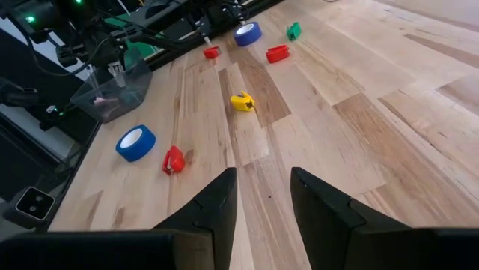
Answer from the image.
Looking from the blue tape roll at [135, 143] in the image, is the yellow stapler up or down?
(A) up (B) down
A
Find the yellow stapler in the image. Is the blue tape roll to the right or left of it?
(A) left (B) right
A
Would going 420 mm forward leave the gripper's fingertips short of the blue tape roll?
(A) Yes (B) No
B
